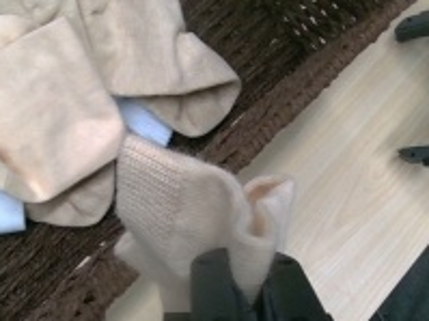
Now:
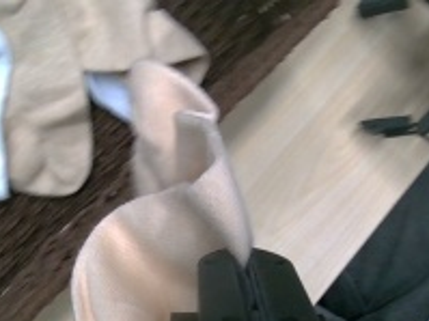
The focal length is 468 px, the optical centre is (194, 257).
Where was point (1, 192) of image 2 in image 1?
[16, 223]
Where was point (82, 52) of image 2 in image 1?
[108, 76]
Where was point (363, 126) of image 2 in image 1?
[400, 154]
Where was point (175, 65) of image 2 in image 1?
[205, 90]
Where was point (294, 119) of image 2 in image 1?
[328, 147]
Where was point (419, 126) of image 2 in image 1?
out of view
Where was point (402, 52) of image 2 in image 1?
out of view
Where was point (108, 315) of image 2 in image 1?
out of view
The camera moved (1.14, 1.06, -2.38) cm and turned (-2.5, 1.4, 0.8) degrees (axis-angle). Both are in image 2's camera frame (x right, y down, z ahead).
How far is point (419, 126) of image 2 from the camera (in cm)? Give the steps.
Same point in image 1: out of view, so can't triangulate
Depth ≈ 36.3 cm
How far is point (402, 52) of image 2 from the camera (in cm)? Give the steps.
Same point in image 1: out of view, so can't triangulate
Depth ≈ 40.6 cm
